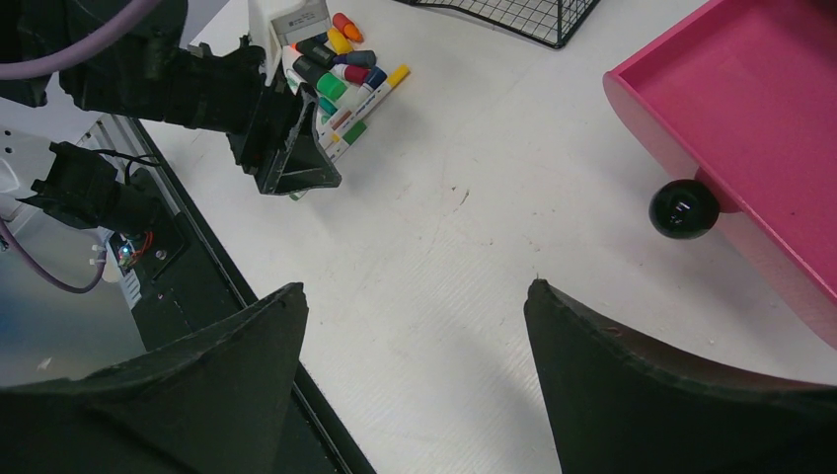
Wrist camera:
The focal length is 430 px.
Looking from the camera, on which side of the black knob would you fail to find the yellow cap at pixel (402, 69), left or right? right
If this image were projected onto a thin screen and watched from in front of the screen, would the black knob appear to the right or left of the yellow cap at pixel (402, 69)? right
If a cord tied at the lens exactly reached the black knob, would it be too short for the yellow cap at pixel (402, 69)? yes
